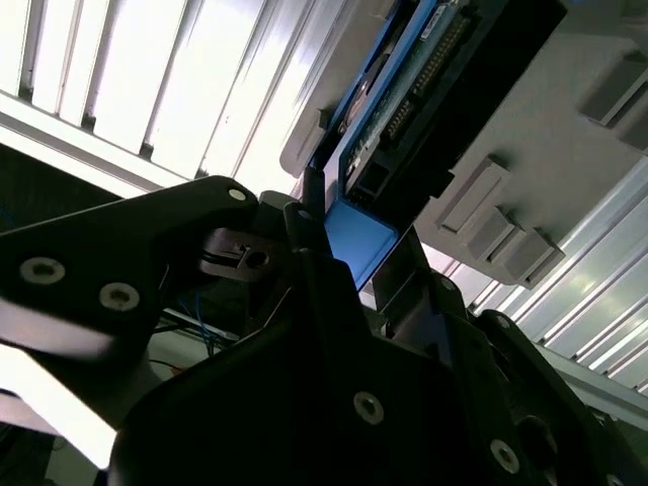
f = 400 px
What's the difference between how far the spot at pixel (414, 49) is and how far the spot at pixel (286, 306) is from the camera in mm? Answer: Depth difference is 34 mm.
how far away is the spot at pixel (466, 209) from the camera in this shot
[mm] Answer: Maybe 270 mm.
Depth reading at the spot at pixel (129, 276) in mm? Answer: That's 70 mm.
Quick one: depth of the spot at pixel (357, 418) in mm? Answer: Its depth is about 61 mm.
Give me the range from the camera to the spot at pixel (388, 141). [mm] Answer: The camera is 111 mm from the spot at pixel (388, 141).
